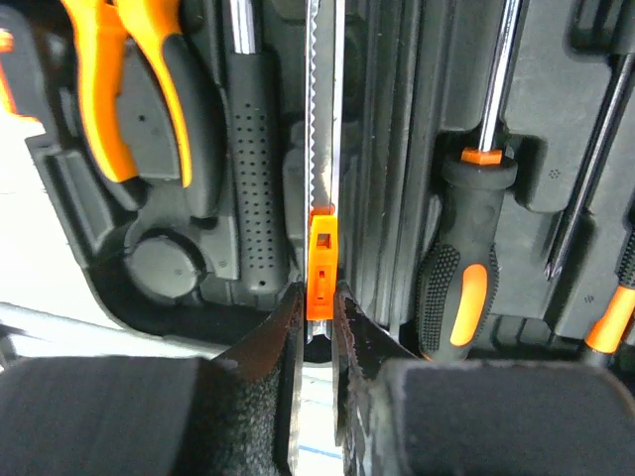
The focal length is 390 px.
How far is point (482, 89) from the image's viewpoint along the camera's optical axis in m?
0.125

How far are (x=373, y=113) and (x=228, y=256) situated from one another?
92 millimetres

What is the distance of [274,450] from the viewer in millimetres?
67

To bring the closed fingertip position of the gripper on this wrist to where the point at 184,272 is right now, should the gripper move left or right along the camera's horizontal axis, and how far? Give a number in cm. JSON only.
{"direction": "left", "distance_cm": 6.7}

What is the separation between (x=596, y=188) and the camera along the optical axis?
132 millimetres

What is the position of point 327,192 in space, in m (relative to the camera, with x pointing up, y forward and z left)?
(0.015, 0.120, -0.002)

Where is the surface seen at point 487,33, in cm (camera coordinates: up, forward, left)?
(6.4, 11.8, -5.1)

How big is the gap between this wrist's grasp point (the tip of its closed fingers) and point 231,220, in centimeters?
5.3

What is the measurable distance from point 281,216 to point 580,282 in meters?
0.122

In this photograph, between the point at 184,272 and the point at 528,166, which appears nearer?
the point at 528,166

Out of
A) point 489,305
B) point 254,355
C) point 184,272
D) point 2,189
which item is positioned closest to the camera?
point 254,355

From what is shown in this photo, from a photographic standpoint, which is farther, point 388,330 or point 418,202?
point 388,330

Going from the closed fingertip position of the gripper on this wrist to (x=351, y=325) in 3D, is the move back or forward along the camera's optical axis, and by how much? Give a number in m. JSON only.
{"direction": "back", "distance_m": 0.051}

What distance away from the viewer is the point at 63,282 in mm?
241

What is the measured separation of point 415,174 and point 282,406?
9.6 cm

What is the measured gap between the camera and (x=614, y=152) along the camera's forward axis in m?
0.125

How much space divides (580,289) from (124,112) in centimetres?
19.5

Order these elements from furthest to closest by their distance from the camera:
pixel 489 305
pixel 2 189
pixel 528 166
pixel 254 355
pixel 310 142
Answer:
pixel 2 189
pixel 489 305
pixel 528 166
pixel 310 142
pixel 254 355

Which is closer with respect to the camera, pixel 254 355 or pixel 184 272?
pixel 254 355

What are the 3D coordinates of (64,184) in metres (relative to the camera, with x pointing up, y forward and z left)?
(0.025, 0.167, 0.111)

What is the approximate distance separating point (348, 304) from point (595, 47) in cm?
10.8

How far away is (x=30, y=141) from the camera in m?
0.155

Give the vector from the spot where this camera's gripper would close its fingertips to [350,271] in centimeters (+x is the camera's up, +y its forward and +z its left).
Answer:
(0.6, 1.8, -1.3)

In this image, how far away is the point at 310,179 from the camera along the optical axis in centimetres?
11.9

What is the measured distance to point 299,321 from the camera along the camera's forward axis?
0.348 feet

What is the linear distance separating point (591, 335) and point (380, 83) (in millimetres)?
134

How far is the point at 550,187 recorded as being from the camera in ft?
0.442
